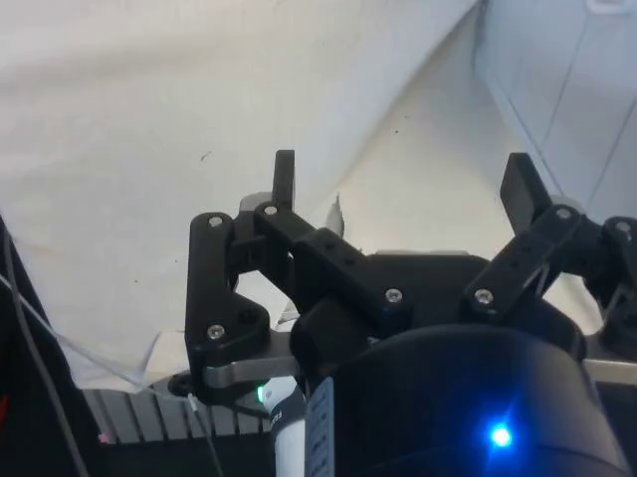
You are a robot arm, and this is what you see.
**Question:** Point x=200, y=415 vs point x=326, y=17: how much deeper into the scene is the first? Use inches. Leave out the unit.
**Answer:** 18

**Question:** Point x=83, y=377 vs point x=210, y=25: how much deeper into the scene is the first? Use inches. Leave out the unit.
**Answer:** 14

**Question:** How far off is point x=163, y=113 from whoever took this picture? Use inches. Leave out the unit.
**Answer:** 23

**Question:** Check whether the distance from the camera to point x=236, y=112 is below 10 in. (yes/no)
**Answer:** no

**Question:** I want to know how far point x=235, y=141 is from the camera. Use inches. Leave out the unit.
**Answer:** 24

**Question:** Taking depth into account, what's the distance between point x=200, y=415 and point x=83, y=377? Use inches. Leave out the unit.
**Answer:** 8

